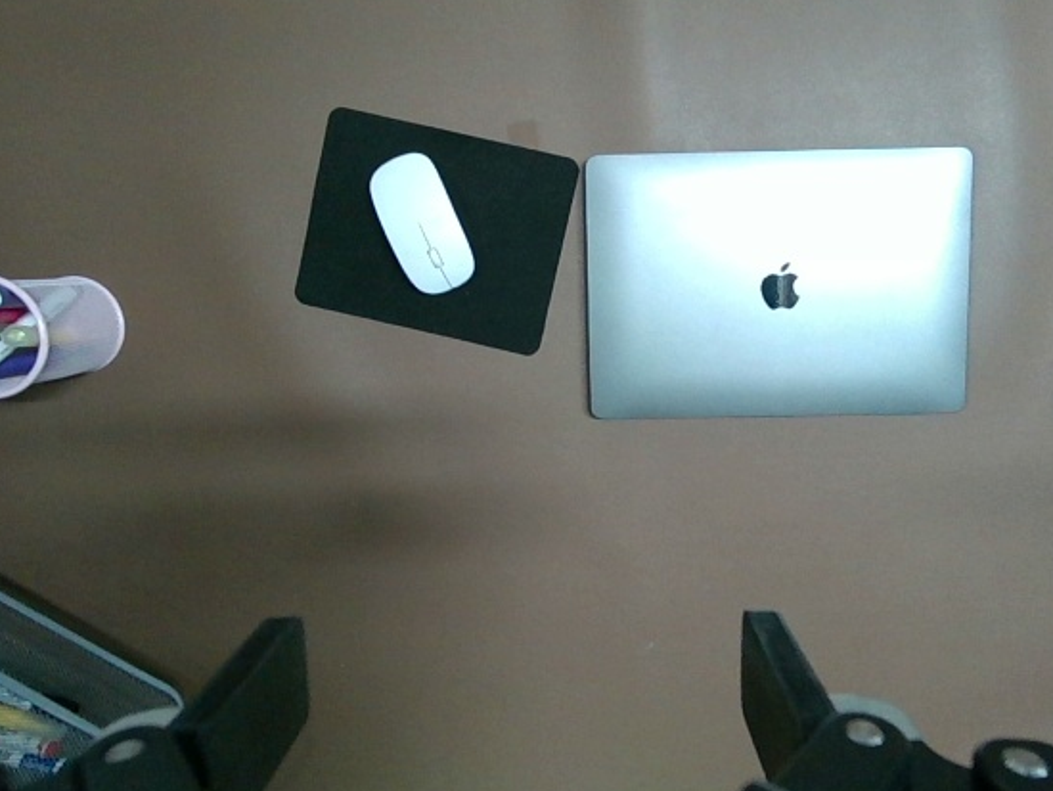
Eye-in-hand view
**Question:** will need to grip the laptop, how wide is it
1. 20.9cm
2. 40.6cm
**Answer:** 1.

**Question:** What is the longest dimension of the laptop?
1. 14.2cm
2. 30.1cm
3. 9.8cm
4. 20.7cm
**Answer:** 2.

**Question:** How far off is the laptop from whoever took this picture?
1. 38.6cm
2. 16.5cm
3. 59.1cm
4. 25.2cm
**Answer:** 3.

